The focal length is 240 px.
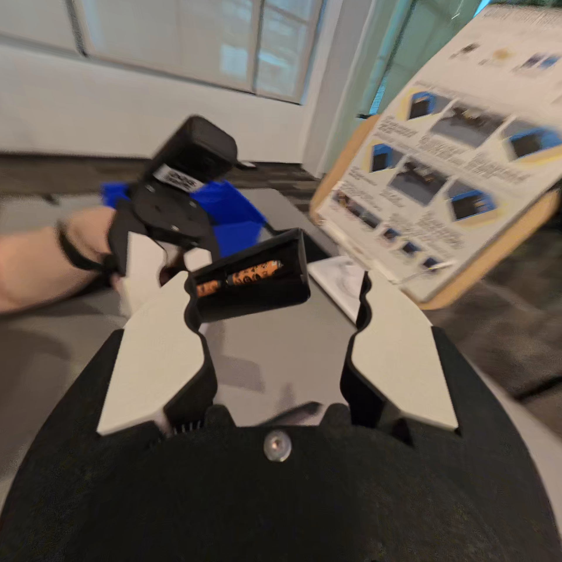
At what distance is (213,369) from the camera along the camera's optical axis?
0.251 ft

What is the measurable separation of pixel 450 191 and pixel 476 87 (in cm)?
16.5

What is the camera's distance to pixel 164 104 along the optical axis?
230.9 centimetres

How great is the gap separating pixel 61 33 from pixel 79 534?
9.940 ft

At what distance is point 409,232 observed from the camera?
1.307ft

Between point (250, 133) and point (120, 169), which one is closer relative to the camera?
point (120, 169)

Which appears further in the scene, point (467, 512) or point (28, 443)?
point (28, 443)

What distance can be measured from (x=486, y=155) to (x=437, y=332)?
15.65 inches

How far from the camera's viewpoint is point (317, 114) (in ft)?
10.304

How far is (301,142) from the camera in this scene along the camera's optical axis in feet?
11.058

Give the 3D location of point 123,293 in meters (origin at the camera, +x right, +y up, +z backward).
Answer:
(-0.119, -0.010, -0.178)

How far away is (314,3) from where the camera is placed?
97.20 inches

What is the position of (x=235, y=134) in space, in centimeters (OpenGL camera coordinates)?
(-55.1, 175.9, -283.7)

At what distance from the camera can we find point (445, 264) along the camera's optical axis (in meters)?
0.358

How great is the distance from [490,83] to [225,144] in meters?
0.437

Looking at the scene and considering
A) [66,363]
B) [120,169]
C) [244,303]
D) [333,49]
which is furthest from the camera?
[333,49]

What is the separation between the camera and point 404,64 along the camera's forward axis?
11.446 ft

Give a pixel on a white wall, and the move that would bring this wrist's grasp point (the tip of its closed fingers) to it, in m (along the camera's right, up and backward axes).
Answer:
(121, 115), offset (-1.485, 1.538, -2.058)
